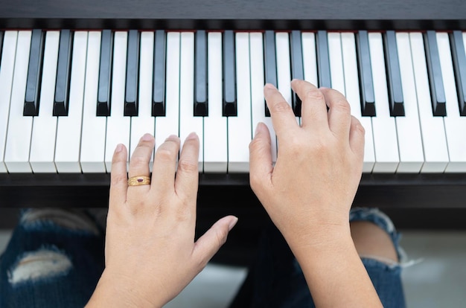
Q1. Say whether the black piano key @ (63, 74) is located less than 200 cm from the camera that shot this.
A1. Yep.

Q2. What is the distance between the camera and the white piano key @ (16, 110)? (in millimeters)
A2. 819 mm.

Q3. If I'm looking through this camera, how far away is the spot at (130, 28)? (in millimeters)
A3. 850 mm.

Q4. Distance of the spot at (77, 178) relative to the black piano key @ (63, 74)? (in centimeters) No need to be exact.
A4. 11 cm.

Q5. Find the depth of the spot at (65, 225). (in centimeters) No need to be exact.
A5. 97 cm.

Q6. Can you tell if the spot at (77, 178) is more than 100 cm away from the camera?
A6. Nope.

